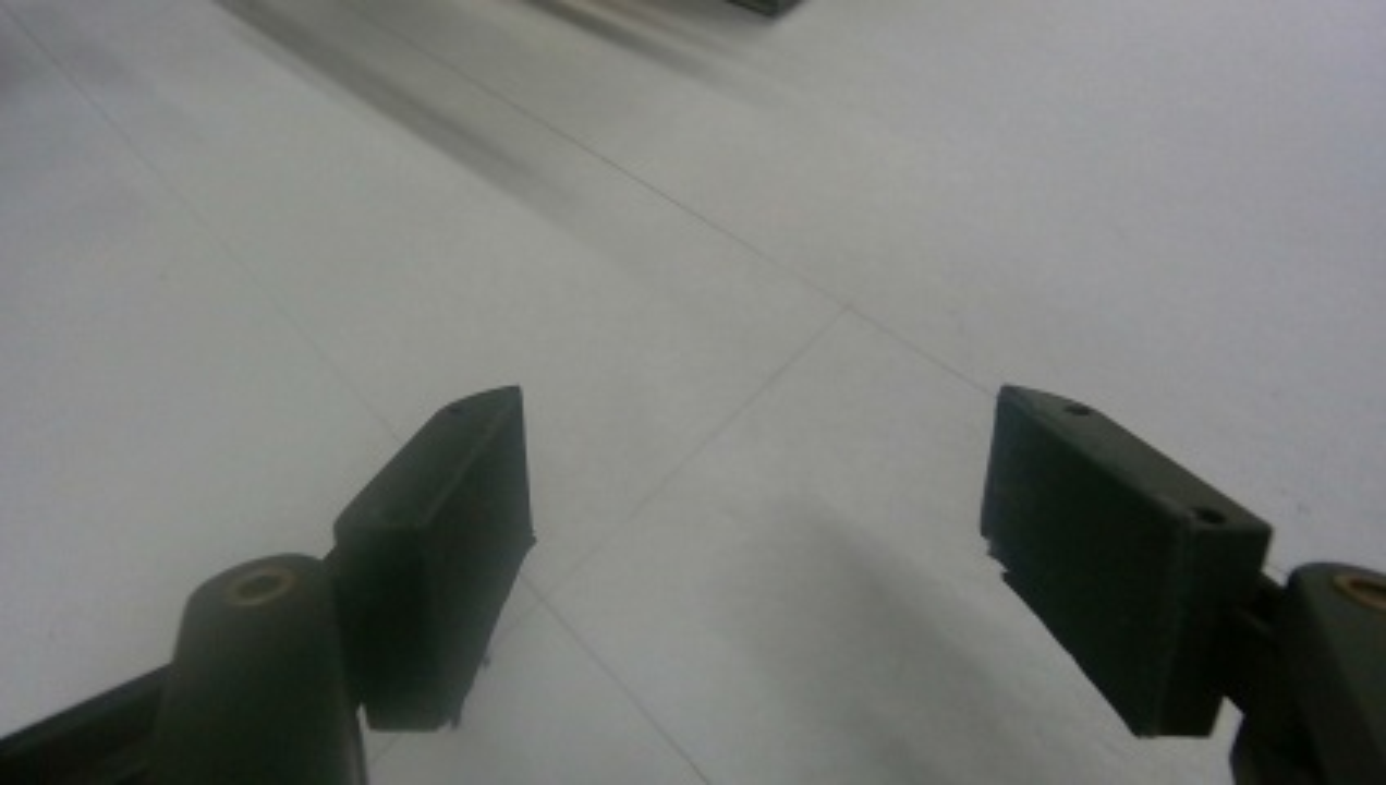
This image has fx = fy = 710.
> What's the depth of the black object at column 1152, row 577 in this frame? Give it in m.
0.083 m.
